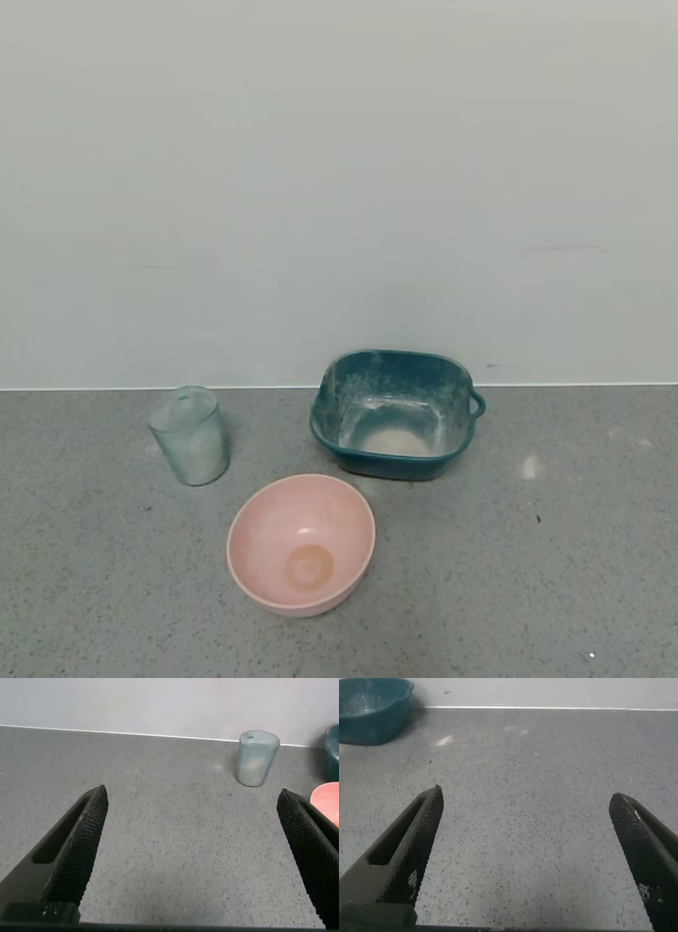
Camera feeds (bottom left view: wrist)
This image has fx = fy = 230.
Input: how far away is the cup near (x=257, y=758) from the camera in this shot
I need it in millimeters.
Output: 490 mm
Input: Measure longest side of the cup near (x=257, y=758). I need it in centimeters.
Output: 12.8 cm
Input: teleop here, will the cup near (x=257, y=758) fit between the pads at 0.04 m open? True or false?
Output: false
